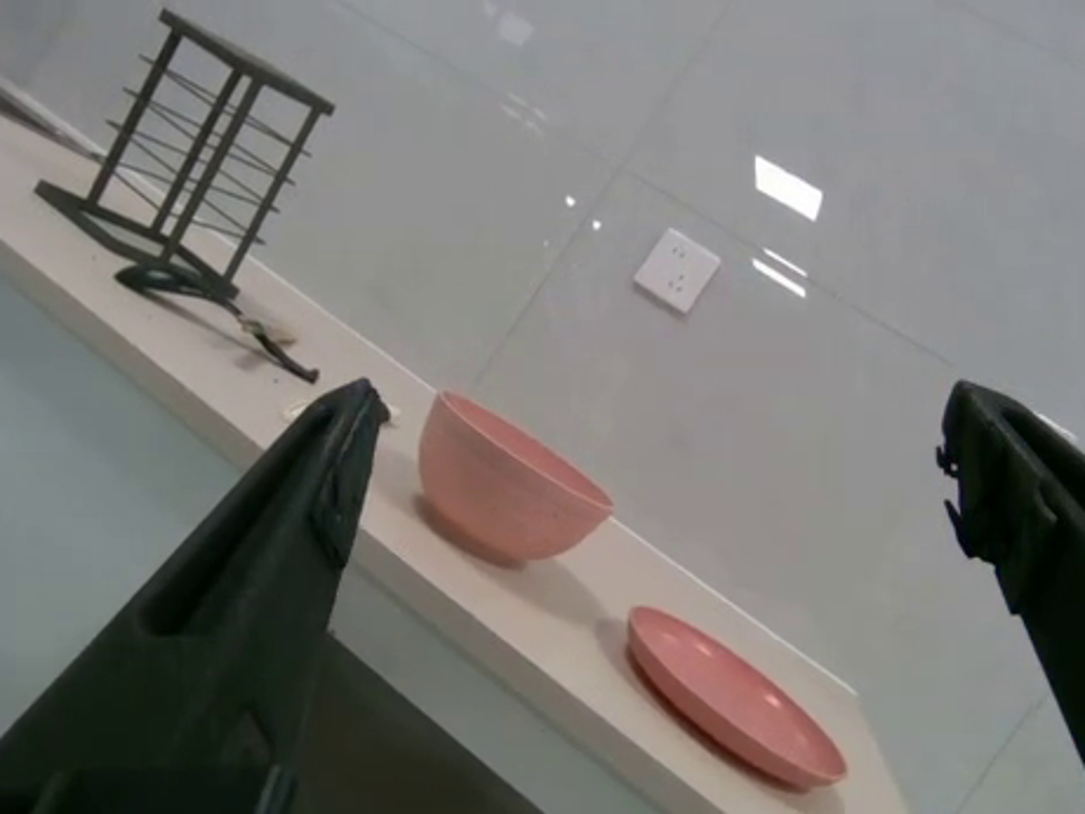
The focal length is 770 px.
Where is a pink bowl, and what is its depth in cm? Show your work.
Pixel: (516, 504)
Endpoints: (419, 443), (578, 540)
Apparent span = √((578 − 419)² + (540 − 443)²) = 186 px
Actual span ≈ 12.2 cm
Depth = focal length × actual span ÷ apparent span = 770 × 12.2 ÷ 186 = 50.5 cm
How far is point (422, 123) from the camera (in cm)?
109.9
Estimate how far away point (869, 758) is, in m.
0.682
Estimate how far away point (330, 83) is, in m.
1.139
